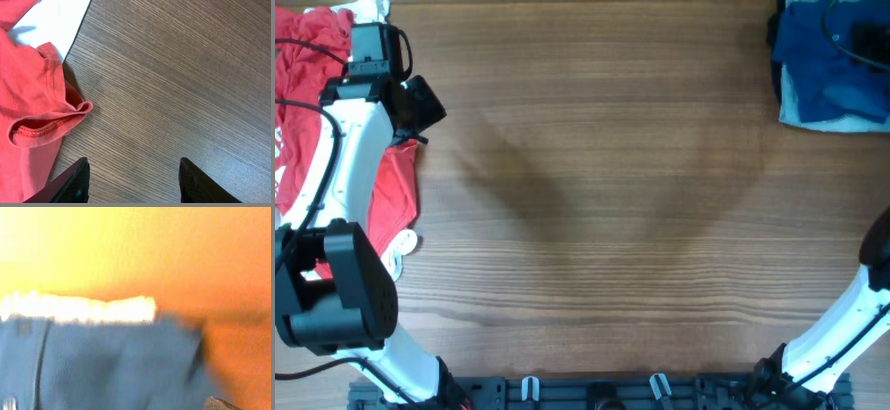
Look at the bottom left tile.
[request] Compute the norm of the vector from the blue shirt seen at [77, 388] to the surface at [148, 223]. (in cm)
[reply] Roughly 16.0 cm.
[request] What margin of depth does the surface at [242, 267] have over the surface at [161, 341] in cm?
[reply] Roughly 8.9 cm.
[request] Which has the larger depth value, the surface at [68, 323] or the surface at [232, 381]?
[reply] The surface at [232, 381].
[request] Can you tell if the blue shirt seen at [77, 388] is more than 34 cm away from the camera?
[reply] No.
